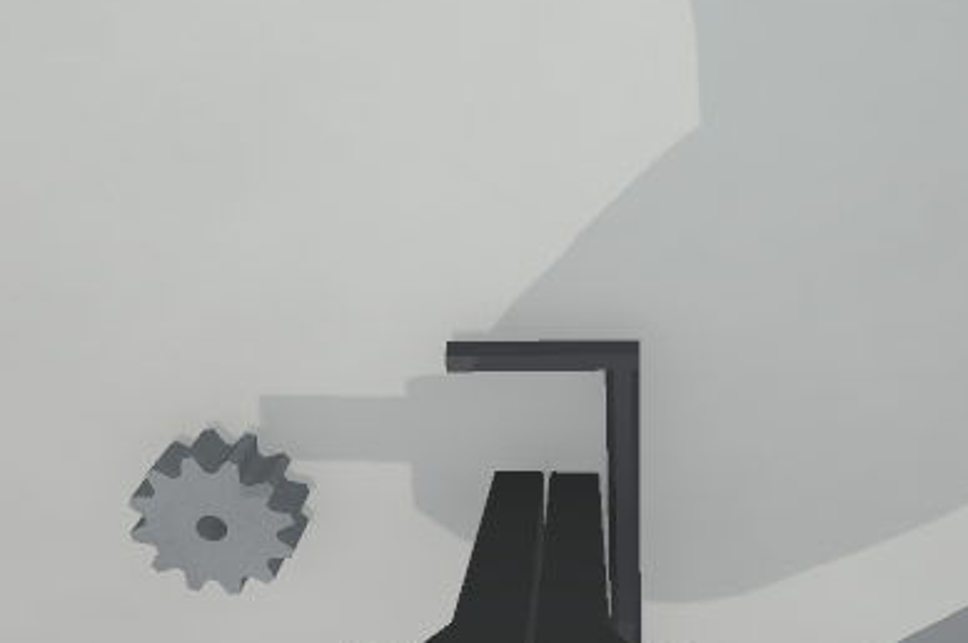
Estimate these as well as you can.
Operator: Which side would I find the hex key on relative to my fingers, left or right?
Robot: Hmm, right.
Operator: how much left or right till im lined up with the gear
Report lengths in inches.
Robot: I'd say 2.2 inches to the left.
